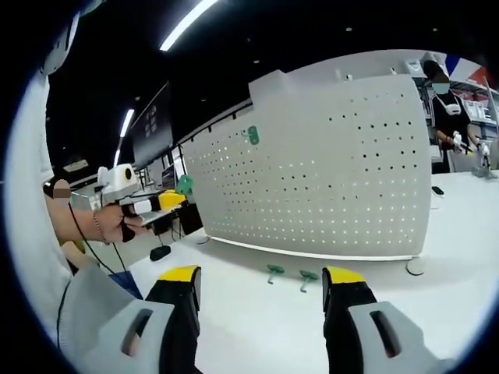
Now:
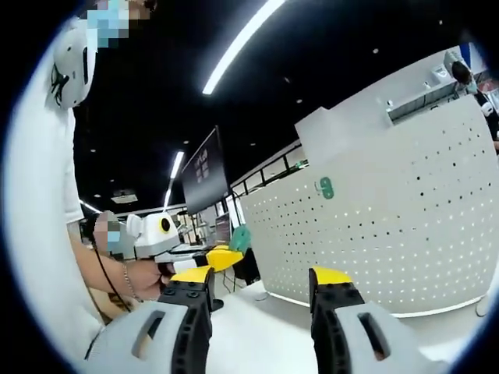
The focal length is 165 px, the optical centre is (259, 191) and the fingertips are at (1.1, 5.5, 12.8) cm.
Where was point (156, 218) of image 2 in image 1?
[121, 168]
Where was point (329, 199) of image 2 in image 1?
[255, 145]
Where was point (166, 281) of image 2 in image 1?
[128, 222]
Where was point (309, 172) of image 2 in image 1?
[242, 122]
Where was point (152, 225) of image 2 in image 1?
[118, 174]
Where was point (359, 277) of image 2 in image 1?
[294, 225]
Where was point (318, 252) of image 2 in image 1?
[256, 201]
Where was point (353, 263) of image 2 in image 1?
[287, 212]
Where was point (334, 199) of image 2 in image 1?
[262, 148]
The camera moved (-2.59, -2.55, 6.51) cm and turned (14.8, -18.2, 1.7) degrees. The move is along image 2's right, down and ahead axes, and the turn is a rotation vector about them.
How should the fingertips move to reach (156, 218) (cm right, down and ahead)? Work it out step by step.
Match in image 1: (121, 168)
Lens distortion: too large to triangulate
Depth by eye ≈ 22.6 cm
Right of the camera ≈ -16.5 cm
Down from the camera ≈ 4.3 cm
From the fingertips = (right, down, depth) - fingertips = (-16.5, 4.3, 22.6) - (1.1, 5.5, 12.8) = (-17.6, -1.2, 9.8) cm
Between the fingers? no
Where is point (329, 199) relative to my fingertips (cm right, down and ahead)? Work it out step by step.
Match in image 1: (255, 145)
Lens distortion: too large to triangulate
Depth by eye ≈ 31.2 cm
Right of the camera ≈ 14.2 cm
Down from the camera ≈ 1.6 cm
From the fingertips = (right, down, depth) - fingertips = (14.2, 1.6, 31.2) - (1.1, 5.5, 12.8) = (13.1, -3.9, 18.4) cm
Between the fingers? no
